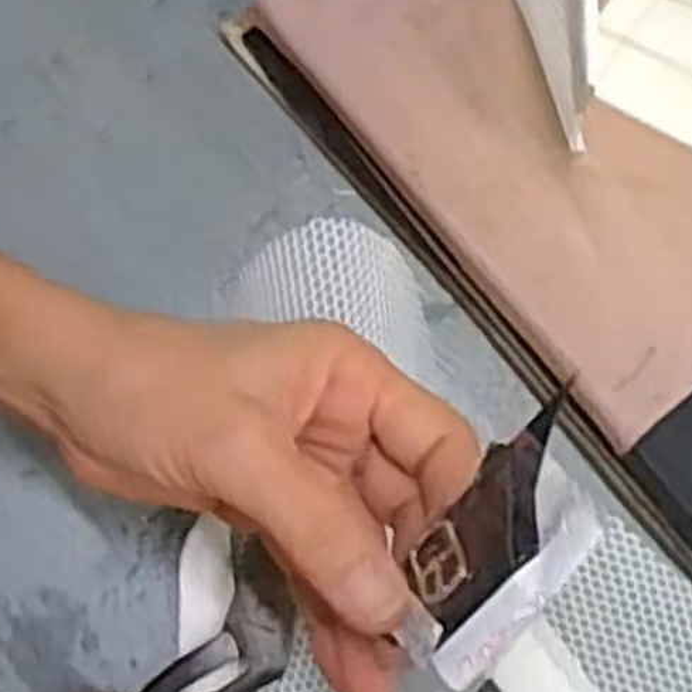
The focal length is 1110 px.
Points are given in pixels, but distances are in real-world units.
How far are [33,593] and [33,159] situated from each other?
17.3 cm

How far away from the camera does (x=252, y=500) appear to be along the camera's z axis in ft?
0.97

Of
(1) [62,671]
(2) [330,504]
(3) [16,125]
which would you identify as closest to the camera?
(2) [330,504]

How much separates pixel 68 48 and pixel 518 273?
0.704 ft

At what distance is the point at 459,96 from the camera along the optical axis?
41.8 centimetres

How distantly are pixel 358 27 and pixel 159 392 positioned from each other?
7.43 inches

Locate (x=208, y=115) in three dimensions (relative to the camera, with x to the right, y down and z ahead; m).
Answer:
(-0.057, -0.096, 0.456)

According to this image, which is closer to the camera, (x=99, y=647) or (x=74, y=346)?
(x=74, y=346)

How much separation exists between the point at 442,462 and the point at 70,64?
255 millimetres

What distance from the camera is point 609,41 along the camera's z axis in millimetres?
418

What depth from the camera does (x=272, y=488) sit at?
0.967 feet

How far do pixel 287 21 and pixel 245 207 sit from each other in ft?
0.24

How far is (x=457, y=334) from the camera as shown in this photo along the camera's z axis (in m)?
0.44

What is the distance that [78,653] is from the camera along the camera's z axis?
1.334ft

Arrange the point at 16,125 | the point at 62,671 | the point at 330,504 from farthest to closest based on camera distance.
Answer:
the point at 16,125
the point at 62,671
the point at 330,504

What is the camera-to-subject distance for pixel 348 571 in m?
0.29

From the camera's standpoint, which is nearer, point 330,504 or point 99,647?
point 330,504

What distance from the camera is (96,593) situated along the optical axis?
0.41m

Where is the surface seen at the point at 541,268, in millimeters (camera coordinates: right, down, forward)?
(70, -28, 401)

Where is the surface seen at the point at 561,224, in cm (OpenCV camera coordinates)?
(7.8, -4.4, 40.5)

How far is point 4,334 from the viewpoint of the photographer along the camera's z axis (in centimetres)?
32.6

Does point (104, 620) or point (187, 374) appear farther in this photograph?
point (104, 620)

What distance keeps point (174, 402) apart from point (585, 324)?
16.4 cm
